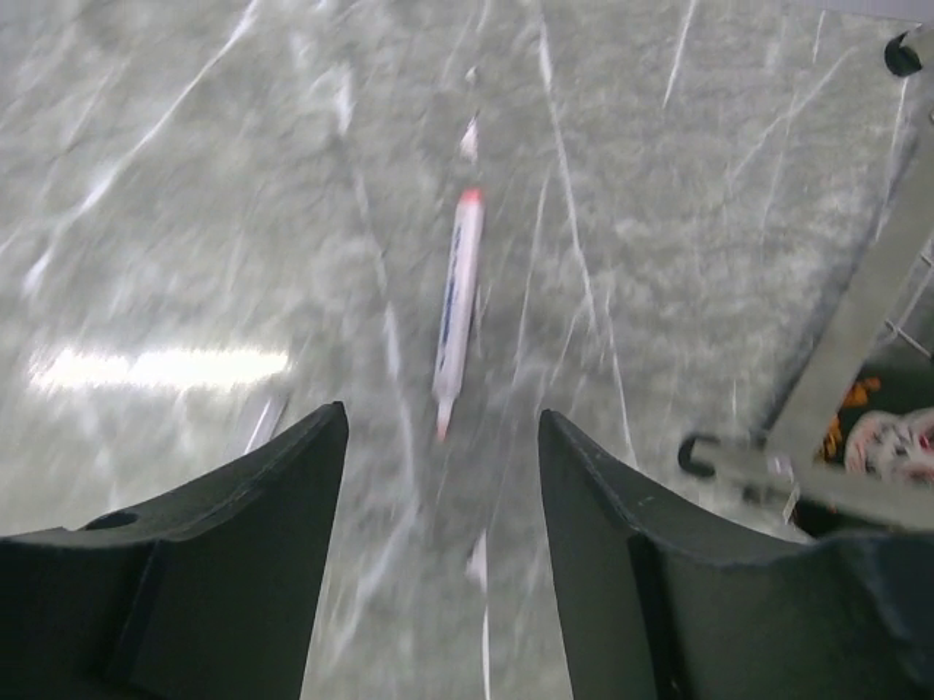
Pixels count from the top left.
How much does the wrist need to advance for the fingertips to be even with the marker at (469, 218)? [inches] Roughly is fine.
5 inches.
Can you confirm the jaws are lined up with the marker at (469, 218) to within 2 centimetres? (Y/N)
N.
